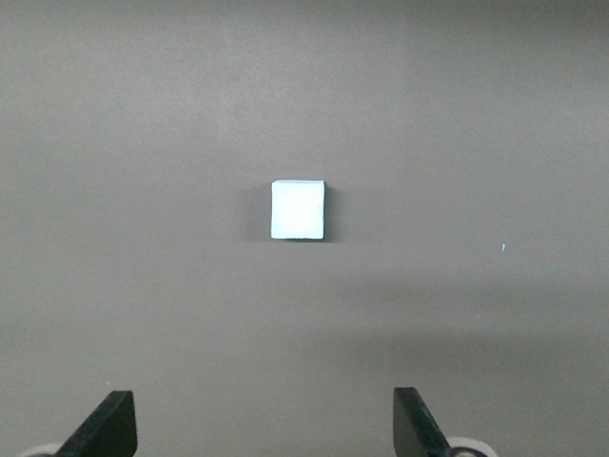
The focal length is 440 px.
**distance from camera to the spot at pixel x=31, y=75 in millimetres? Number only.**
548

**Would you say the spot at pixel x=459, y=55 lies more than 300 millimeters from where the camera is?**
yes

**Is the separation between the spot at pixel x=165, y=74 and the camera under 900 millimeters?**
yes

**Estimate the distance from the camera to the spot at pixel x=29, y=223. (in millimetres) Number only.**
572

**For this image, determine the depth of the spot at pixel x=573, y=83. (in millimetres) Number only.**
514

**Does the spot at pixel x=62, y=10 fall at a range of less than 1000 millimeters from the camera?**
yes

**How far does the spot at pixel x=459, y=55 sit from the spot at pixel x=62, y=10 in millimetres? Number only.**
474

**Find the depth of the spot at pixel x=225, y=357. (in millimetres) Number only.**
580

